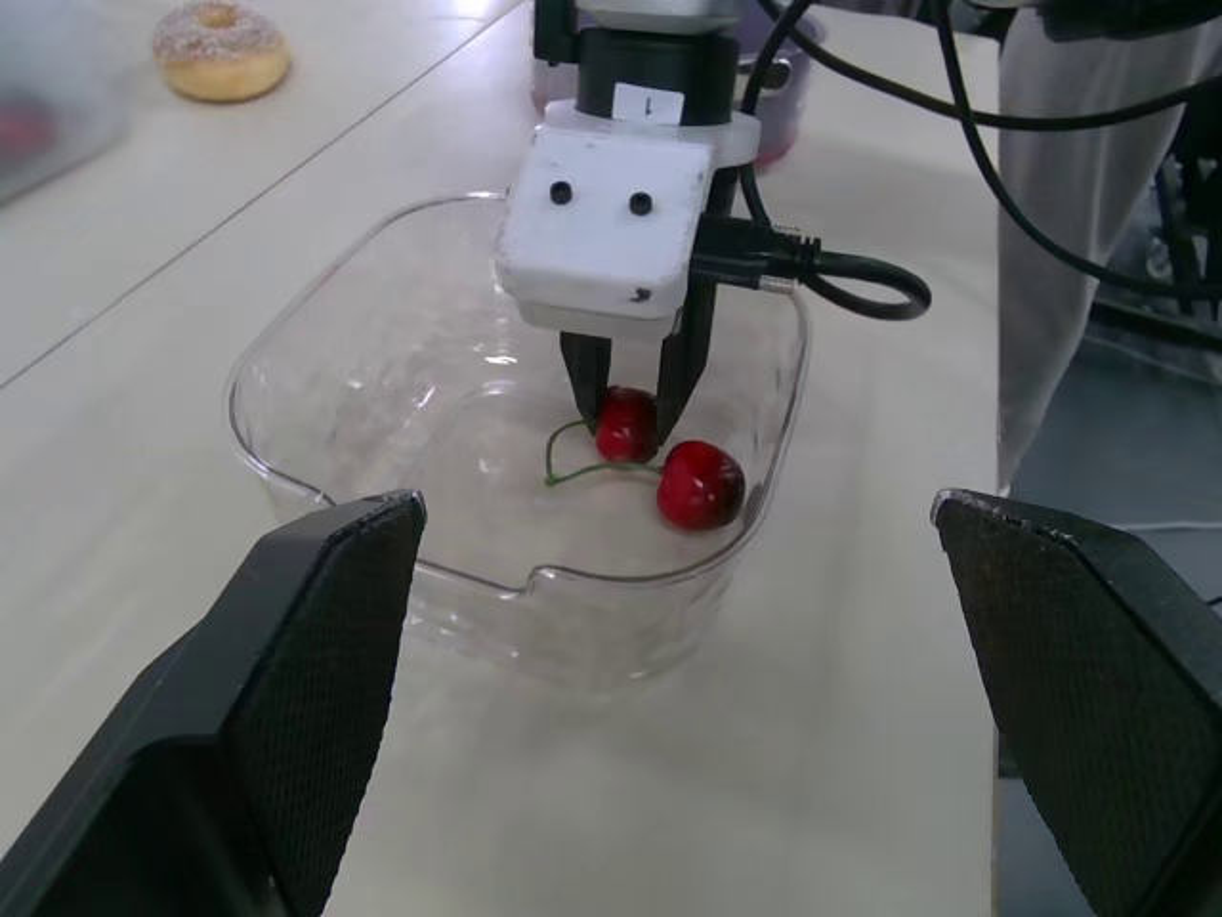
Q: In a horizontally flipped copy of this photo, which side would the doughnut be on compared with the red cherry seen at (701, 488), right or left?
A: Right
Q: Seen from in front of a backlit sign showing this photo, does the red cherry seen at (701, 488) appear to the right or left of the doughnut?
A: Right
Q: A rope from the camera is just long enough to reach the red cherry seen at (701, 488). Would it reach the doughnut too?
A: No
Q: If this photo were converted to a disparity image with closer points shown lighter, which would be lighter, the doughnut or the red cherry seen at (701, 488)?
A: The red cherry
